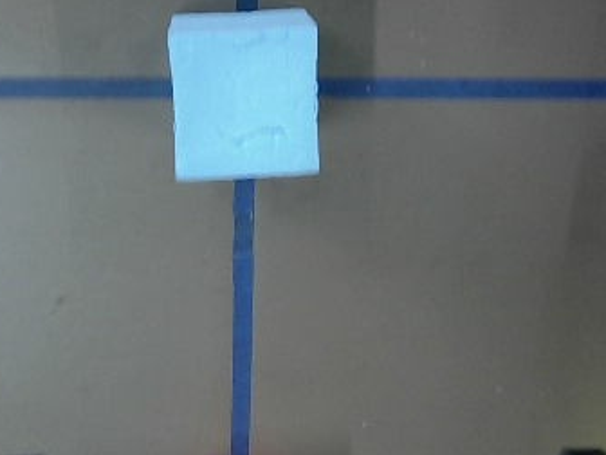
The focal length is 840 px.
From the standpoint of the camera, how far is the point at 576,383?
0.469 m

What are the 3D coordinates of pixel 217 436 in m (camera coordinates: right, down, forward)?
(-0.047, 0.113, 0.461)

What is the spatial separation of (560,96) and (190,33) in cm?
18.7

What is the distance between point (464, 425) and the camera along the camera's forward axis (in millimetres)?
472

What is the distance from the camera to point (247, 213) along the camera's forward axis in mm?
416

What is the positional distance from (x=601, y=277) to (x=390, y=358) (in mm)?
116

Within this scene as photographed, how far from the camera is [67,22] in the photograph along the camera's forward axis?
1.225 ft

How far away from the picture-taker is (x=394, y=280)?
43.7 centimetres

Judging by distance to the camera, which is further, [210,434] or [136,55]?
[210,434]

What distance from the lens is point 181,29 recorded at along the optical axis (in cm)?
33.5

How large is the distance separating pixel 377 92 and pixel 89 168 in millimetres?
144

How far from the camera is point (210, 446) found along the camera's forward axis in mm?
463

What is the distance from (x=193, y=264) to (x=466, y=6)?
0.595ft

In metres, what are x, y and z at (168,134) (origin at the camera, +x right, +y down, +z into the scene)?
(-0.064, -0.044, 0.397)

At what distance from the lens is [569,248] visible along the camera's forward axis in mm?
439

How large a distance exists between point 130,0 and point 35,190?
10.4 cm

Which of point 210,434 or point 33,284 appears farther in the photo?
point 210,434

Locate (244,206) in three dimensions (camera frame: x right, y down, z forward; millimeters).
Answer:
(-29, -10, 415)

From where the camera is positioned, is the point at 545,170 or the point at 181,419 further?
the point at 181,419

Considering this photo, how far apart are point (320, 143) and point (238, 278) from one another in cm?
8.1

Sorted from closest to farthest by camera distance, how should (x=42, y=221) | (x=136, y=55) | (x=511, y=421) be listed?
1. (x=136, y=55)
2. (x=42, y=221)
3. (x=511, y=421)

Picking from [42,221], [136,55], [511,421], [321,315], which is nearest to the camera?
[136,55]

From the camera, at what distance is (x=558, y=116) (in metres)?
0.412
